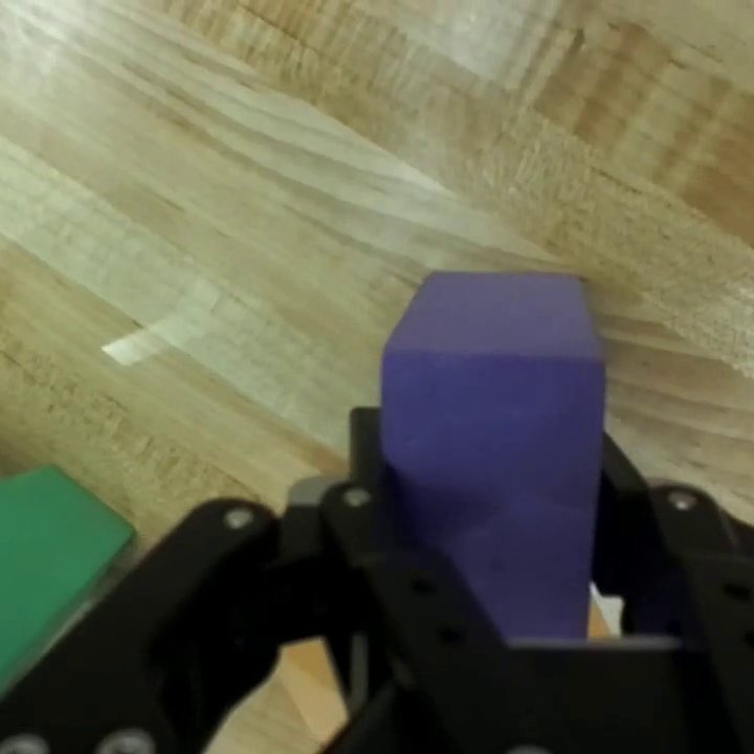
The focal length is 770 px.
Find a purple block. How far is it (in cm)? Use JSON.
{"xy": [490, 357], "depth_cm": 13.2}
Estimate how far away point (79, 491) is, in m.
0.247
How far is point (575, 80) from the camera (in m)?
0.181
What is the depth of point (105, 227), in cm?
22.1
